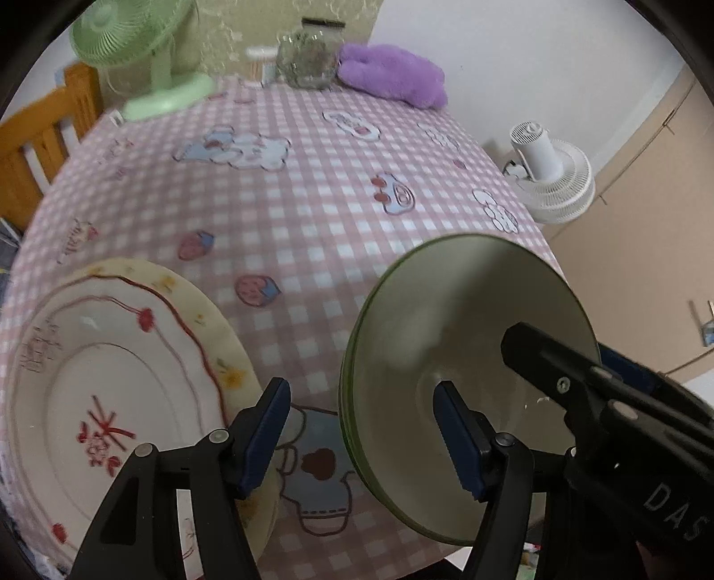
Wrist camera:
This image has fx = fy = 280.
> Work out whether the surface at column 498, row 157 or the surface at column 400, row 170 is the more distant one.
the surface at column 498, row 157
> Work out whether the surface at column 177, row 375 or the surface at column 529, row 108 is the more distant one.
the surface at column 529, row 108
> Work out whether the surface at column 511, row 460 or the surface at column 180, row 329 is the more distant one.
the surface at column 180, row 329
